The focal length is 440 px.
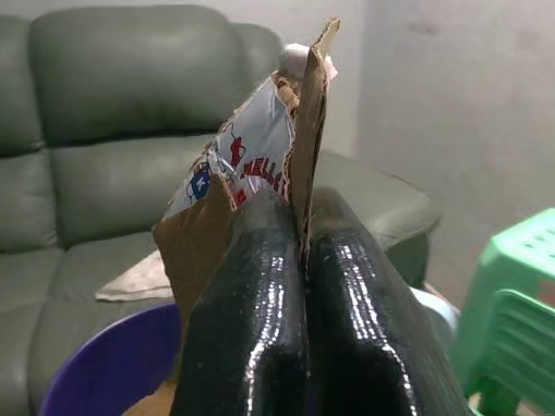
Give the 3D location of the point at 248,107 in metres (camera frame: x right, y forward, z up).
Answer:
(-0.012, 0.170, 0.039)

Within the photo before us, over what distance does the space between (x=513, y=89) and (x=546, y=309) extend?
1.907 feet

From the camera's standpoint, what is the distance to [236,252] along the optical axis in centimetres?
6.9

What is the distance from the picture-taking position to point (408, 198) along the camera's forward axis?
919 mm

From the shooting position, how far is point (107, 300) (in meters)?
0.867

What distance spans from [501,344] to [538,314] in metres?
0.093

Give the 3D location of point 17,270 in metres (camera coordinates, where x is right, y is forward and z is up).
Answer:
(-0.573, 0.955, -0.138)

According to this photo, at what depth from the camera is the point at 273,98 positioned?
0.517 ft

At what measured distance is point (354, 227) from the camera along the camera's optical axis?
7.5cm

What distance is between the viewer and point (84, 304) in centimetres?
84.9

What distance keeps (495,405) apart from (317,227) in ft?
2.945

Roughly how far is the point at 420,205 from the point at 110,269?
661 millimetres

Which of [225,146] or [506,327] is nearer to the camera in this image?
[225,146]

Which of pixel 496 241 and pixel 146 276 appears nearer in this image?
pixel 496 241

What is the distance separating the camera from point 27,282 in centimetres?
91.8

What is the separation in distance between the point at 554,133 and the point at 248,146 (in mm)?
1022

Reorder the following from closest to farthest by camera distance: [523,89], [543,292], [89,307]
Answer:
[543,292] < [89,307] < [523,89]

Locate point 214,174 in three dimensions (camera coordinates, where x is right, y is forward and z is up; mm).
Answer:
(-25, 173, 13)

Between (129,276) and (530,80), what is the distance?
0.977 meters

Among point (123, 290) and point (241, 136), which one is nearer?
point (241, 136)

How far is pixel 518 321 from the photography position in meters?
0.726

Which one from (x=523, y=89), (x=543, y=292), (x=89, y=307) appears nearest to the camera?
(x=543, y=292)

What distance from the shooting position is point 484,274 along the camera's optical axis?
2.486ft
